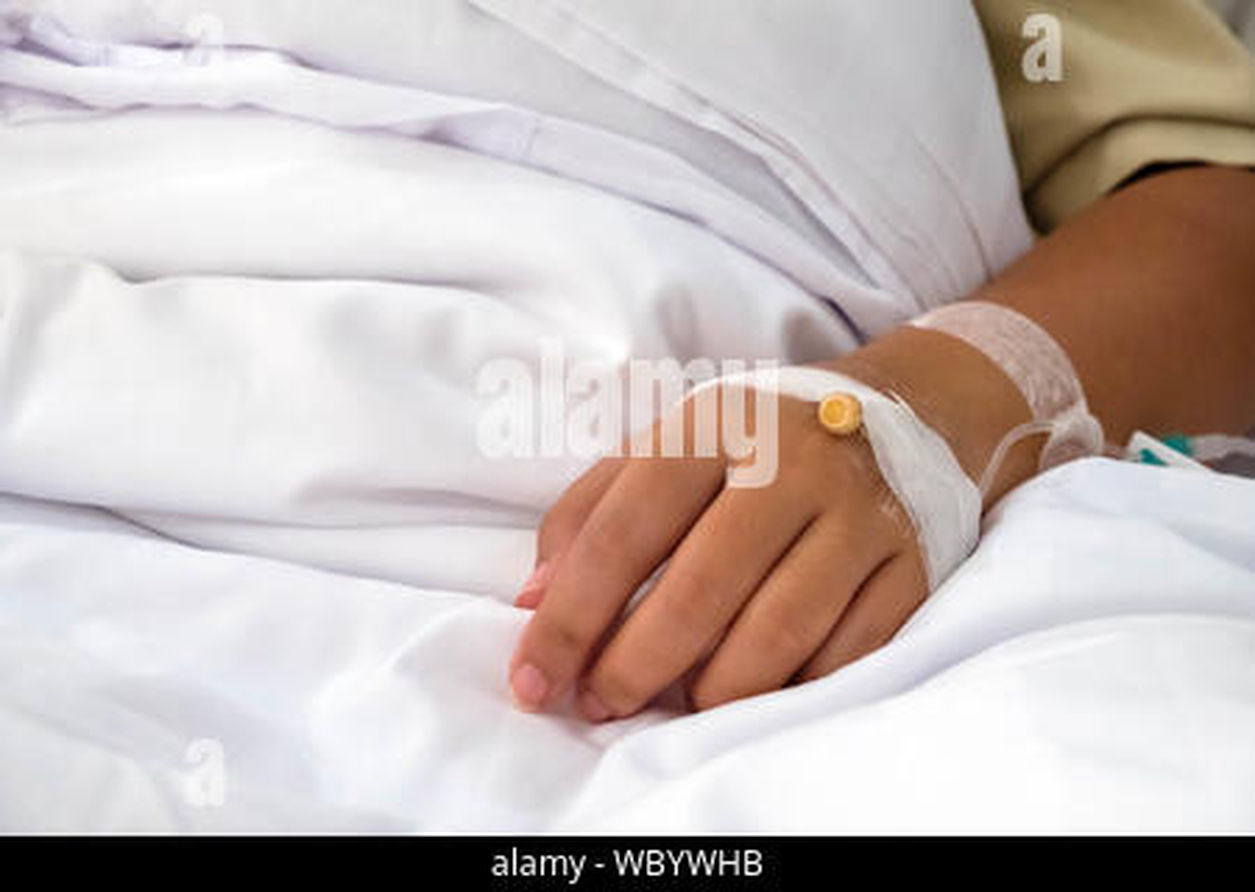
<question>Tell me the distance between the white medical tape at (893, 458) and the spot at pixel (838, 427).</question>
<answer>0.018 metres.</answer>
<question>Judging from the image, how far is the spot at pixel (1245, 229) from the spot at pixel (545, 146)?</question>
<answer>0.230 metres.</answer>
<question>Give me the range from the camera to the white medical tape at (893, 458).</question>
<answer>0.492 metres.</answer>
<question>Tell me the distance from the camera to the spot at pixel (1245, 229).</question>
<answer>0.626 metres.</answer>
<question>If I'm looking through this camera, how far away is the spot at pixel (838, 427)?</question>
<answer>0.485 metres.</answer>
